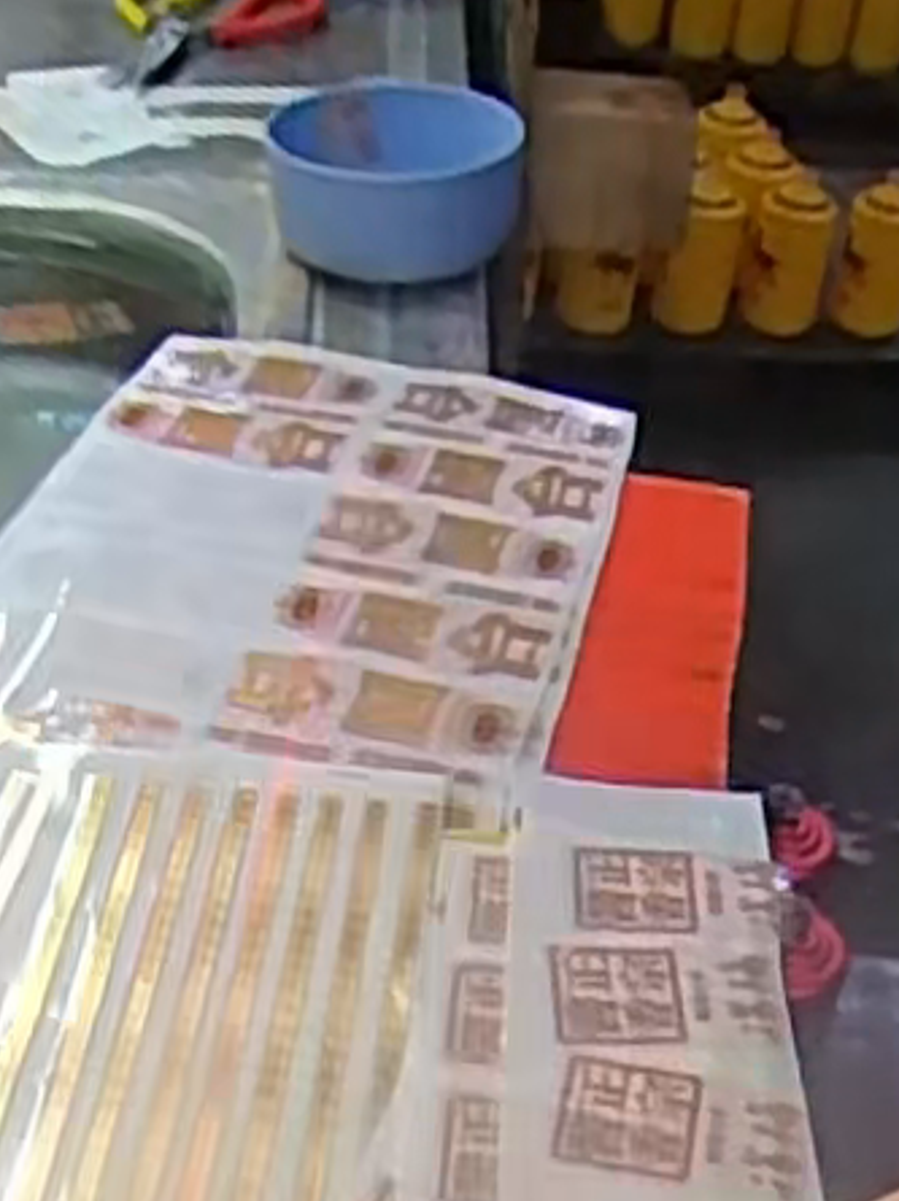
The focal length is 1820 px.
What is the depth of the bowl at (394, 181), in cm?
77.7
